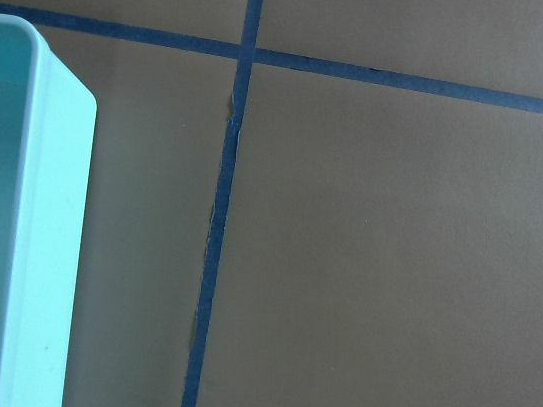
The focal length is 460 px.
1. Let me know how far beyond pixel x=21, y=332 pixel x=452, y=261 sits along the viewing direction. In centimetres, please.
About 9.1cm
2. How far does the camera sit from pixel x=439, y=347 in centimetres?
About 32.1cm
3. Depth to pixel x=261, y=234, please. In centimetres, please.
About 31.8cm
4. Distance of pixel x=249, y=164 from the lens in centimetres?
About 31.8cm
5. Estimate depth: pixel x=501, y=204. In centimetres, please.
About 32.1cm
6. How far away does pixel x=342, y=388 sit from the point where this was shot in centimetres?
About 31.9cm
